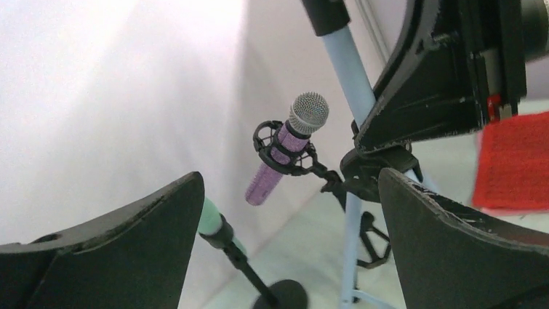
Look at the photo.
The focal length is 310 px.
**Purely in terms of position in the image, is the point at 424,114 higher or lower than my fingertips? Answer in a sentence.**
In the image, the point at 424,114 appears higher than the fingertips.

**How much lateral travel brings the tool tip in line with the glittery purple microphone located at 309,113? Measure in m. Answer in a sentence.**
Relative to the jaws, the side-to-side position of the glittery purple microphone located at 309,113 is 0.023 meters to the right.

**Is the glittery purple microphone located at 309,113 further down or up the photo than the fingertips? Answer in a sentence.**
The glittery purple microphone located at 309,113 is further up in the photo.

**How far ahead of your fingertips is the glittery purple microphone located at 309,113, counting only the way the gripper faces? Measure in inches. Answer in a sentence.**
For the fingertips to be even with the glittery purple microphone located at 309,113, the arm must advance 7.4 inches.

